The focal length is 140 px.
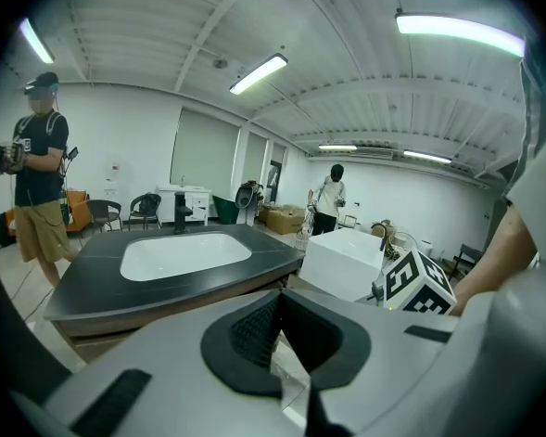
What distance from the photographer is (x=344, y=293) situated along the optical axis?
3.681 ft

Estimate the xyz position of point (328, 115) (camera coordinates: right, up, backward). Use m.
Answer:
(1.240, 2.350, -2.647)

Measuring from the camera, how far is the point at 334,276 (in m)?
1.20

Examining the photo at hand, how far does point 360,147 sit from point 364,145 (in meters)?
0.46

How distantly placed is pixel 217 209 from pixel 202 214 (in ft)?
1.37

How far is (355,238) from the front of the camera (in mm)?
1749

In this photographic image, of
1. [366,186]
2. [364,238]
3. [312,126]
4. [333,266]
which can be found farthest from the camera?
[366,186]

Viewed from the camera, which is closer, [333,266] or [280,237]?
[333,266]

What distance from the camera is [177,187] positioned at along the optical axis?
2.35m

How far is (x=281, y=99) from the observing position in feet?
8.01

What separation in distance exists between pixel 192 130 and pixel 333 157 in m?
4.40

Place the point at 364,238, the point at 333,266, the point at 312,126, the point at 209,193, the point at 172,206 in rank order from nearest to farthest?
the point at 333,266 → the point at 364,238 → the point at 172,206 → the point at 209,193 → the point at 312,126

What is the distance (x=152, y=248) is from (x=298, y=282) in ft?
2.02

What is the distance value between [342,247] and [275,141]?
13.381 feet

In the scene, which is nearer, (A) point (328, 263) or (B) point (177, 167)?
(A) point (328, 263)

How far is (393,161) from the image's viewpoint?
3.24 m

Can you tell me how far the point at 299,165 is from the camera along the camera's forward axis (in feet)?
17.05

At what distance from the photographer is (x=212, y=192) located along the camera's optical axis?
3.39m

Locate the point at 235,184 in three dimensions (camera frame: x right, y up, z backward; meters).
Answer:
(-1.004, 0.933, -3.686)

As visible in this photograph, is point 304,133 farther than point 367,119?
Yes

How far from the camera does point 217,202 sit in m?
3.01

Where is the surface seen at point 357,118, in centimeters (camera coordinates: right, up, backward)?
(181.9, 221.1, -240.4)

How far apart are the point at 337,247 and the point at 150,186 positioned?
11.036 ft
